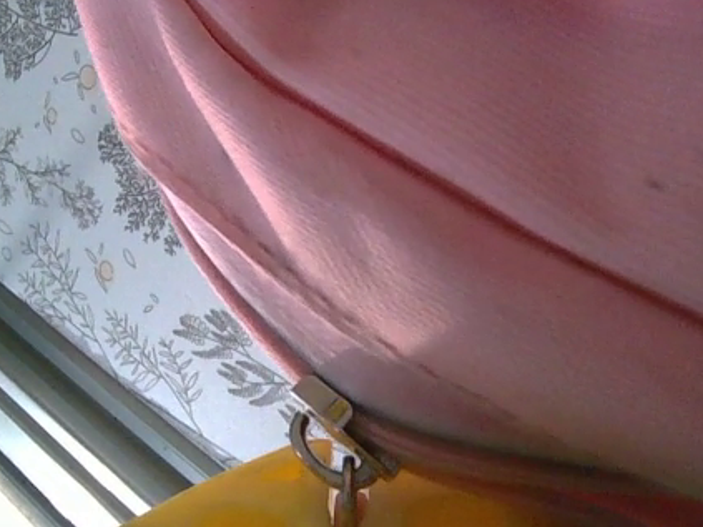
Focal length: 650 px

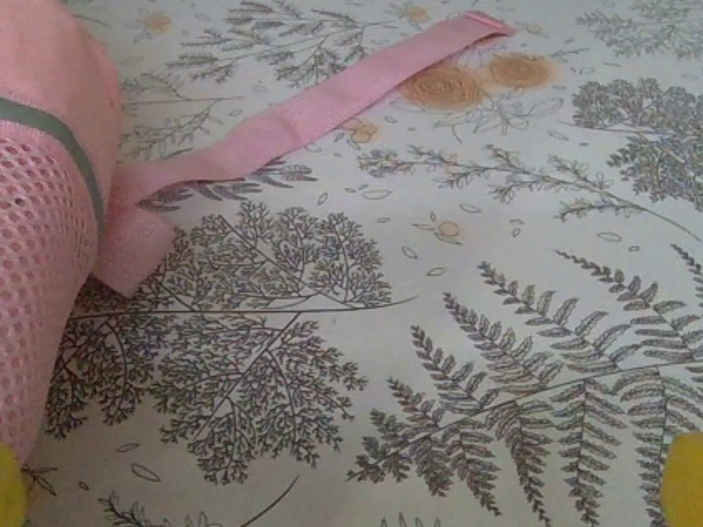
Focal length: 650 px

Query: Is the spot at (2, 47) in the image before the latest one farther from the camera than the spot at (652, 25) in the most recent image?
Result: no
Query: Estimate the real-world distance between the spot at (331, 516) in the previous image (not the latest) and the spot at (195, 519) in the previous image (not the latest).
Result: 1.4 centimeters
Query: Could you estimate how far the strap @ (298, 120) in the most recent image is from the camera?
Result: 27.9 centimeters
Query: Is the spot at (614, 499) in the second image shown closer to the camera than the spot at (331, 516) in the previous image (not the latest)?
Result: no
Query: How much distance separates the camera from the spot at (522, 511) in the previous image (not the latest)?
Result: 7.1 centimeters
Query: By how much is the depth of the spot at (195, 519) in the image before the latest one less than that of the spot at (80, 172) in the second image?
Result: 9.0 centimeters
